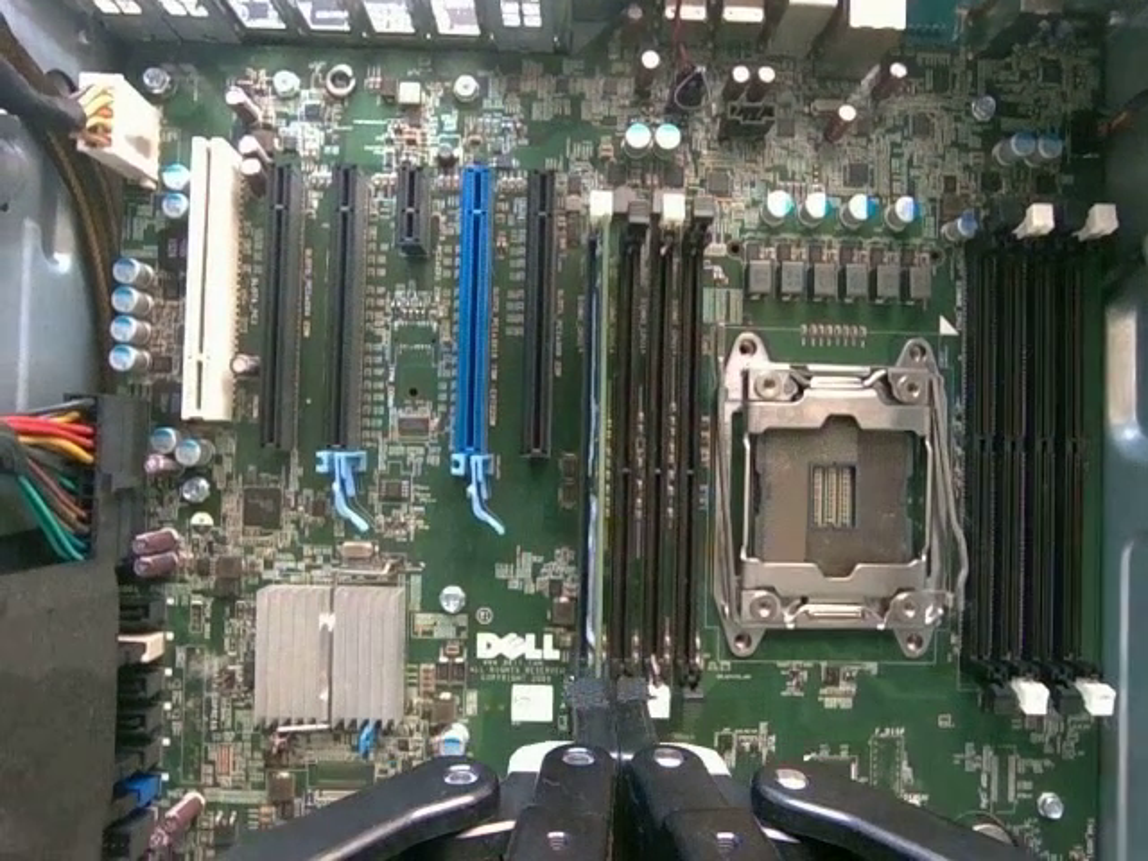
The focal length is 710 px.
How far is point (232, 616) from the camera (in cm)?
22.5
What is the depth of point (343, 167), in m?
0.218
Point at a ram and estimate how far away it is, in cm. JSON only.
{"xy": [591, 451], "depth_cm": 22.5}
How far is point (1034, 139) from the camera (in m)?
0.229
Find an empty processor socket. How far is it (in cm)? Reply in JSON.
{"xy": [829, 487], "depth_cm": 22.7}
